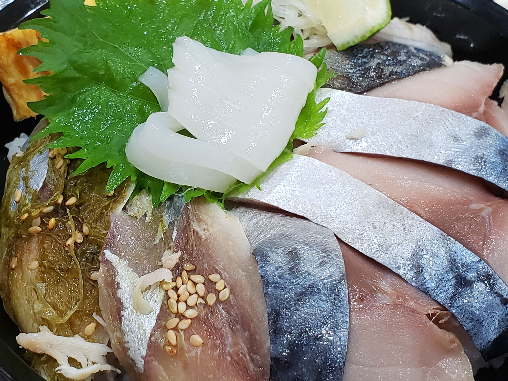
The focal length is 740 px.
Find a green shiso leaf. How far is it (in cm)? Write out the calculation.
Pixel: (127, 52)
Edges: (25, 81), (322, 52)
Span in pixels = √((322 - 25)² + (81 - 52)²) = 298 px
Real span ≈ 7.5 cm
Depth = focal length × real span / span in pixels = 740 × 7.5 / 298 = 18.6 cm
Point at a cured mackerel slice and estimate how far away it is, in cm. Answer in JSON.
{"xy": [399, 247], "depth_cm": 15.8}
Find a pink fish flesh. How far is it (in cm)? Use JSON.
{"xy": [228, 332], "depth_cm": 15.5}
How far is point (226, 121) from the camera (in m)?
0.167
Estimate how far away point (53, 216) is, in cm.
17.4
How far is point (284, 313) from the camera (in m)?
0.150
